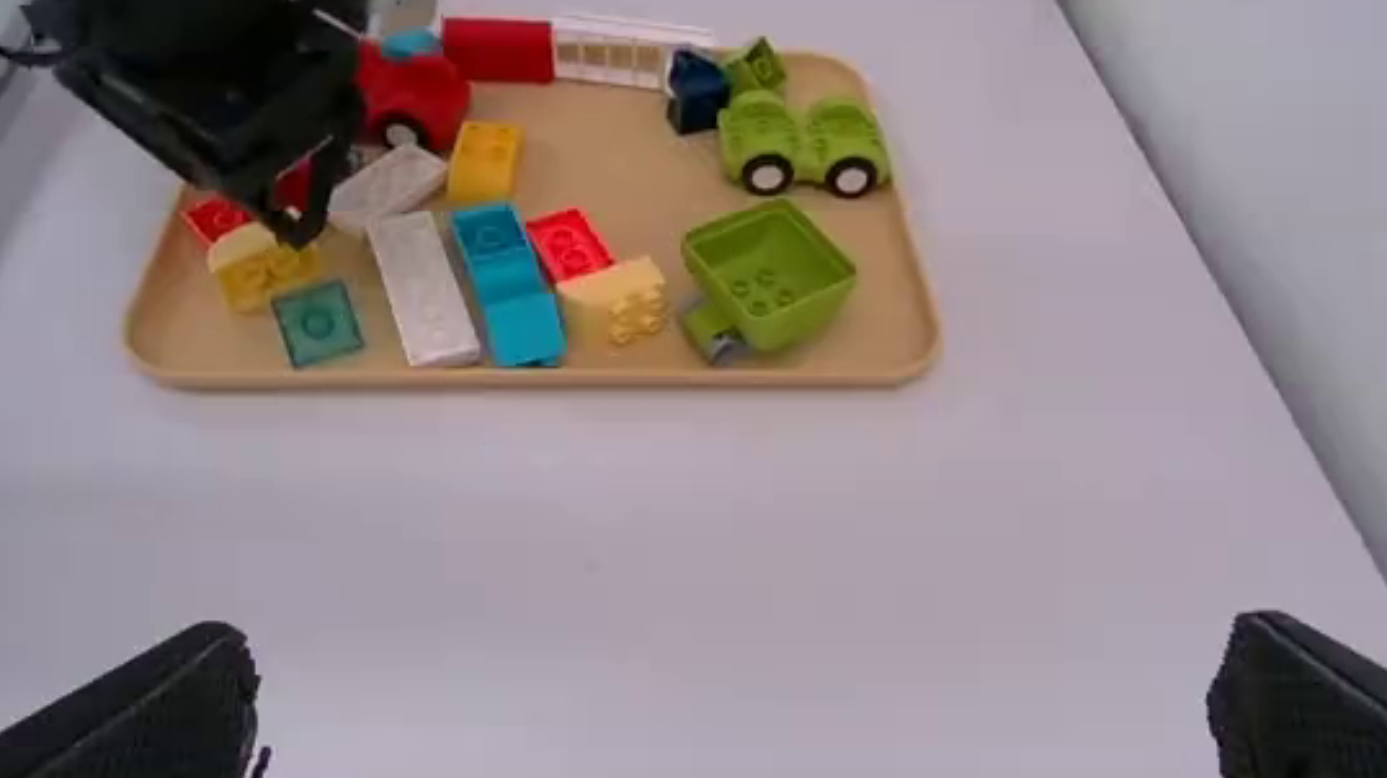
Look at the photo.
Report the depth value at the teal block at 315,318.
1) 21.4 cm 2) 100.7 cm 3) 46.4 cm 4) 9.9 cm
3
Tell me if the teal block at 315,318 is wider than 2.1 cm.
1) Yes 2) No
1
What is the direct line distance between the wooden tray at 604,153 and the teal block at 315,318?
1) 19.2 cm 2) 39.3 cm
1
